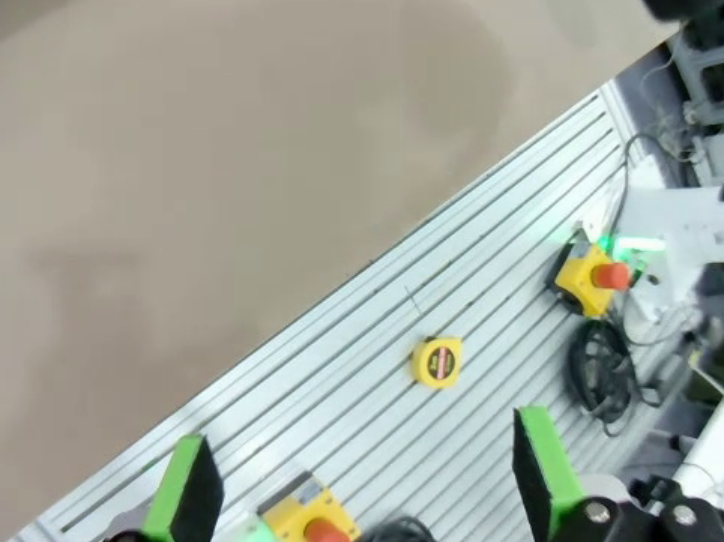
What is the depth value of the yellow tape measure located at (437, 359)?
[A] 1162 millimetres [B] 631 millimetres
[B] 631 millimetres
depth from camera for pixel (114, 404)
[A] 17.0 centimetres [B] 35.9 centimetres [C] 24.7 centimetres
[B] 35.9 centimetres
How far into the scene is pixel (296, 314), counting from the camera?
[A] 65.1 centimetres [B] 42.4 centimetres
[B] 42.4 centimetres
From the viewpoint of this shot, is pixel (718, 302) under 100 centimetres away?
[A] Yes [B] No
[B] No
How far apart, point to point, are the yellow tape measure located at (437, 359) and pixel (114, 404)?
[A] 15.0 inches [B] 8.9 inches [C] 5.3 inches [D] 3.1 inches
[A] 15.0 inches
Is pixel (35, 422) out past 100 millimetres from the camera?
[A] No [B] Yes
[B] Yes
